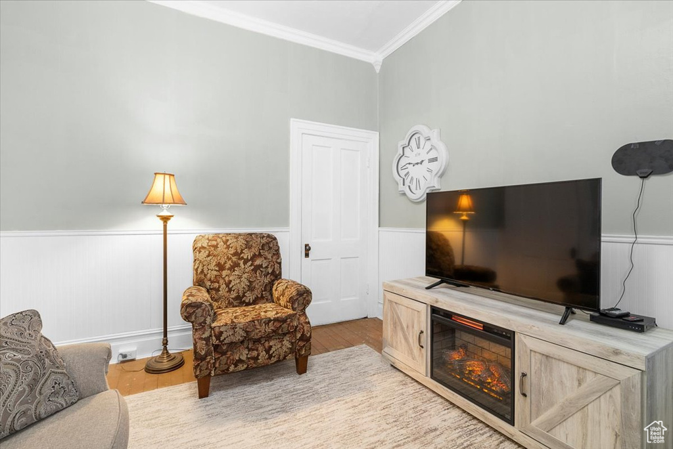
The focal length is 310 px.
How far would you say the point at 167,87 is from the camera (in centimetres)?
276

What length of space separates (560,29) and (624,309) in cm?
176

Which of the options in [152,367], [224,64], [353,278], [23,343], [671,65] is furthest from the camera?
[353,278]

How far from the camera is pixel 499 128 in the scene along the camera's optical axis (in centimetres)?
239

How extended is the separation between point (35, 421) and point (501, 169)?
2844 millimetres

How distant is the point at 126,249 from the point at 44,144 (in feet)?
3.23

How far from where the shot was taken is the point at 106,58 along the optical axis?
256 centimetres

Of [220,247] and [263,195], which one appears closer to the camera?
[220,247]

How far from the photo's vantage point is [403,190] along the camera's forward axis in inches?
128

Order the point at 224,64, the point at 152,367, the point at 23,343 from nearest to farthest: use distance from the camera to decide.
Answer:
the point at 23,343 → the point at 152,367 → the point at 224,64

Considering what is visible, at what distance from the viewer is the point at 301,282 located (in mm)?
3316

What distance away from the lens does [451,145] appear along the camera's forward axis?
279cm

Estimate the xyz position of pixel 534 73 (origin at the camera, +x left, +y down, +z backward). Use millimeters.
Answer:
(-1371, -1048, -2160)

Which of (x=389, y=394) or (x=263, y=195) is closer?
(x=389, y=394)

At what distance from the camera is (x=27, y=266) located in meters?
2.37

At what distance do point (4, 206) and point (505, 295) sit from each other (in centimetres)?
366

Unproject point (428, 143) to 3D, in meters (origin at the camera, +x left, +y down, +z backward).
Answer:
(-0.88, -0.78, -2.99)

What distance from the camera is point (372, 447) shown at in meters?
1.60

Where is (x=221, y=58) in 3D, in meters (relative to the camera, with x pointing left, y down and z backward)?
(1.10, -1.59, -2.97)

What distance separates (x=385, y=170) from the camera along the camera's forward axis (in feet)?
11.9

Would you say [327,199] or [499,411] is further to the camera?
[327,199]

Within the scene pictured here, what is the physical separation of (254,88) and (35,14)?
5.44ft

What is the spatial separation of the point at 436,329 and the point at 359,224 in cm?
177
